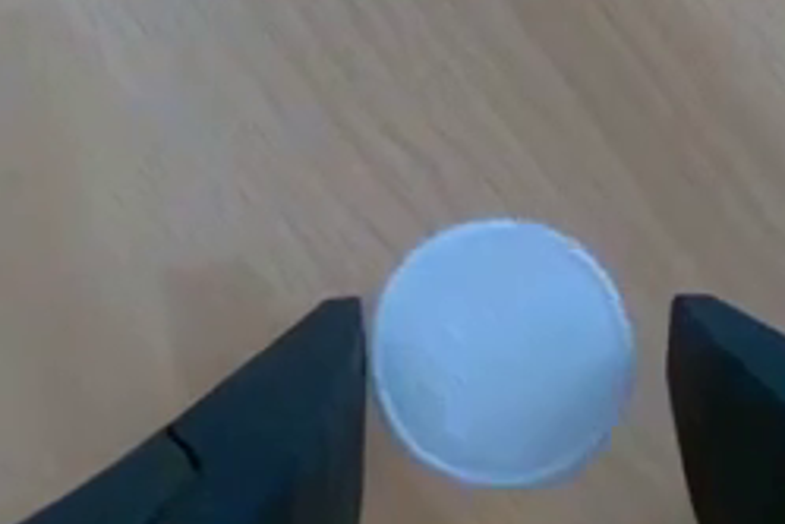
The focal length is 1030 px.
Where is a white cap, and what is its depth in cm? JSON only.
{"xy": [502, 333], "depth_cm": 10.1}
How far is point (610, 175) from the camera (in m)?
0.169
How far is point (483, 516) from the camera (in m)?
0.159
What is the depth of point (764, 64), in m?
0.173
